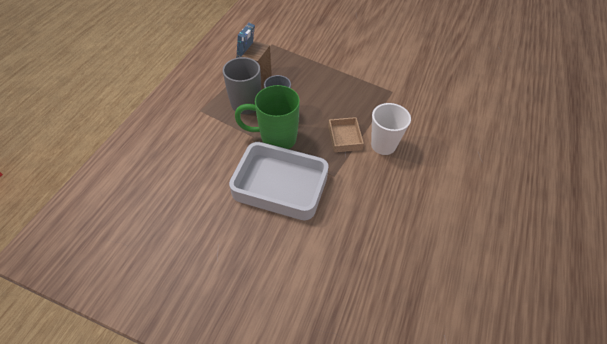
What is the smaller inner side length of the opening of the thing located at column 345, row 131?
Approx. 4.9 cm.
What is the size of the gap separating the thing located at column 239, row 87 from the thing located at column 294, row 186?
Approx. 9.9 cm.
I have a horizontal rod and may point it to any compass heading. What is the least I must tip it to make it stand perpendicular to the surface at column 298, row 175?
Approx. 90°.
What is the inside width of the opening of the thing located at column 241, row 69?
Approx. 6.3 cm.
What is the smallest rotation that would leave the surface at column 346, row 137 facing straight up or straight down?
Approx. 0°.
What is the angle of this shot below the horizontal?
Approx. 54°.
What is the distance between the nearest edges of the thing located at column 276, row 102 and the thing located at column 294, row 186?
Approx. 0.9 cm.
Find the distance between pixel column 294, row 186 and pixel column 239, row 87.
Approx. 21.0 cm.
